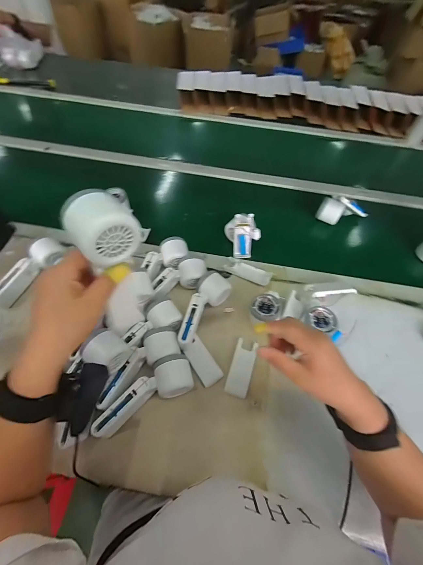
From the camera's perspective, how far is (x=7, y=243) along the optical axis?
558 mm

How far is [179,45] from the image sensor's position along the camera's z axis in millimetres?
1829

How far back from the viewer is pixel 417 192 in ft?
2.874

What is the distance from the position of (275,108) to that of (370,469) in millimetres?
1086

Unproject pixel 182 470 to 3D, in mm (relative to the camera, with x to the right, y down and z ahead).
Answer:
(-43, 278, 364)

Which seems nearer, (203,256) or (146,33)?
(203,256)

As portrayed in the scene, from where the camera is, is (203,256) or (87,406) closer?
(87,406)

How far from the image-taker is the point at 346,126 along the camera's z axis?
2.882ft

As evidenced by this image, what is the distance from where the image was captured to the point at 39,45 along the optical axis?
1.030 meters

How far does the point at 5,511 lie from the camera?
22.1 centimetres

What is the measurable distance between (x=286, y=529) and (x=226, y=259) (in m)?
0.451

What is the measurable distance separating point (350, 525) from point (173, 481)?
0.263 metres

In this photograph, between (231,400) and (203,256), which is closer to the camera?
(231,400)

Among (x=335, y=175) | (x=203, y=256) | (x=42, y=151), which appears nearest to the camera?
(x=203, y=256)

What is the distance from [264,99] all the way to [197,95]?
0.251m

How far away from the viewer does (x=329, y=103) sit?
2.881ft

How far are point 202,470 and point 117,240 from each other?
35.0cm

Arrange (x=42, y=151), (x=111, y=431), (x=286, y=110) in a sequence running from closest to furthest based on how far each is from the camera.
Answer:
(x=111, y=431)
(x=42, y=151)
(x=286, y=110)

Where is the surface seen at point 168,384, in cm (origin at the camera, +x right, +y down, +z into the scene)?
(-7.0, 16.5, 40.0)

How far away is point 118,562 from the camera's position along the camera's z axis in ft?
0.641

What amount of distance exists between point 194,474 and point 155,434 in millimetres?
81

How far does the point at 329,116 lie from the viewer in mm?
894

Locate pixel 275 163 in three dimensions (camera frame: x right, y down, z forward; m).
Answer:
(0.323, -0.601, 1.245)
